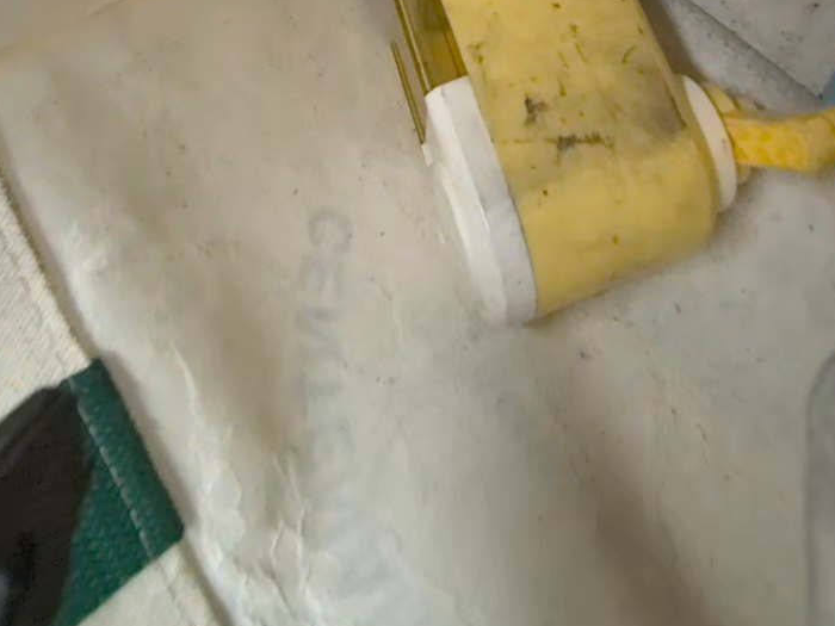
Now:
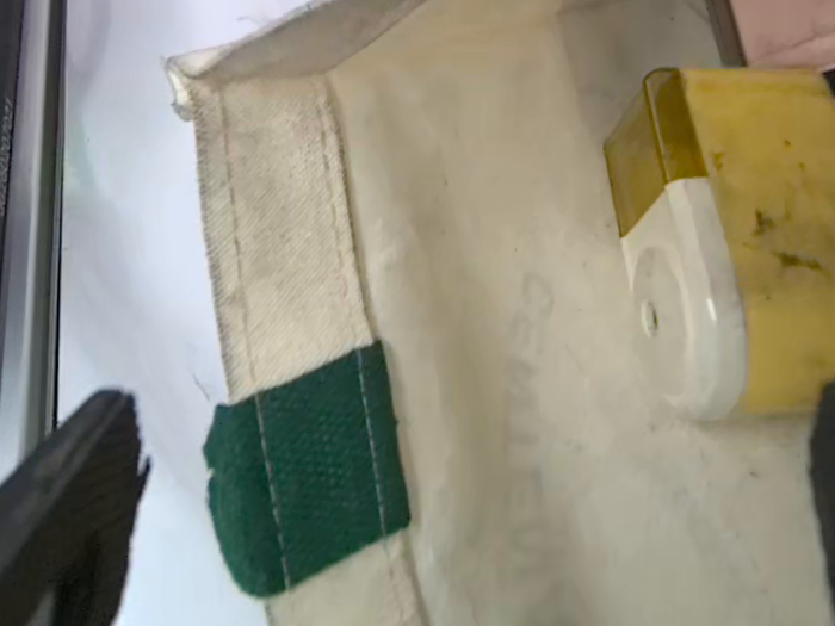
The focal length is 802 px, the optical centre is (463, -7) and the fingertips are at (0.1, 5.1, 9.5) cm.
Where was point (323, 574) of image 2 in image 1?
out of view
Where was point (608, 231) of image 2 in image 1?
[410, 140]
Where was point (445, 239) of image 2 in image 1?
[189, 212]
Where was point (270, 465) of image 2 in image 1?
out of view
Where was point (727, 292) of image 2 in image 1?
[498, 200]
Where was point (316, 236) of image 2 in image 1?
out of view
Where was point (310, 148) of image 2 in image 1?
out of view
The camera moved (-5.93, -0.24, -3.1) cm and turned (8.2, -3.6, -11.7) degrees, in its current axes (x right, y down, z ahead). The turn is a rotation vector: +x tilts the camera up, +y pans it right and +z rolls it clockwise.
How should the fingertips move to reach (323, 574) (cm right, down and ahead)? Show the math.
In image 1: out of view, so can't triangulate
Depth ≈ 16.7 cm
Right of the camera ≈ -2.9 cm
Down from the camera ≈ 11.3 cm
Offset = (right, down, depth) - fingertips = (-2.9, 11.3, 16.7) - (0.1, 5.1, 9.5) = (-3.0, 6.2, 7.2) cm
Is that point where the fingertips would close? no
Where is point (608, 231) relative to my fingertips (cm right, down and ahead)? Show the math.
In image 1: (410, 140)
Lens distortion: small
Without the rotation = (410, 140) rotated by (-8.2, 3.6, 11.7) degrees = (418, 252)
Shift in x = 418 - 608 = -190 px
Pixels from centre = 418 - 463 = -45 px
Depth = (focal length * move right - pixels from centre * move ahead) / shift = (802 * (-5.93) - (-45) * (-3.1)) / (-190) = (-4755.86 - 139.5) / (-190) = -4895.36 / (-190) = 25.8 cm
Right of the camera ≈ 4.7 cm
Down from the camera ≈ 7.2 cm
Offset = (right, down, depth) - fingertips = (4.7, 7.2, 25.8) - (0.1, 5.1, 9.5) = (4.6, 2.1, 16.3) cm
Is that point where the fingertips would close? no
